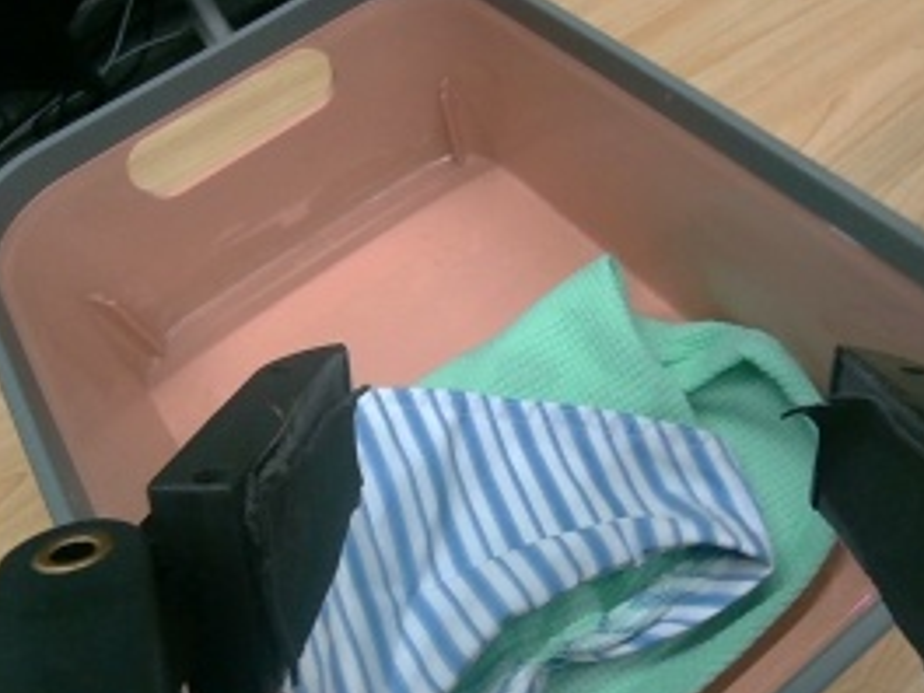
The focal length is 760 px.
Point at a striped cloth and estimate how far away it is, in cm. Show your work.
Position in the image: (554, 540)
Edges: (400, 391), (560, 663)
Apparent size = sqrt((560 - 400)**2 + (663 - 391)**2) = 316 px
True size ~ 9.1 cm
Distance = focal length * true size / apparent size = 760 * 9.1 / 316 = 21.9 cm
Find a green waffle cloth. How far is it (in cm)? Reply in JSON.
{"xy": [705, 376], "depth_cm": 24.3}
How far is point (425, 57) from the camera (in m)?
0.300
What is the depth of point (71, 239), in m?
0.262
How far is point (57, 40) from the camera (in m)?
1.486
